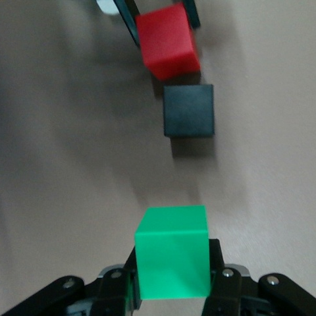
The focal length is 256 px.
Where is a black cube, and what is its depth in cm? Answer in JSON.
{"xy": [189, 109], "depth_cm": 15.9}
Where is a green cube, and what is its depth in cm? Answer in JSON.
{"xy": [173, 261], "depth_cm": 11.5}
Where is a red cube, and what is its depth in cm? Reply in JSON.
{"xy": [167, 41], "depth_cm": 17.1}
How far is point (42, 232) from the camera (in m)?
0.212
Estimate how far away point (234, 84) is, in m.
0.205
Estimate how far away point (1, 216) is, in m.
0.213
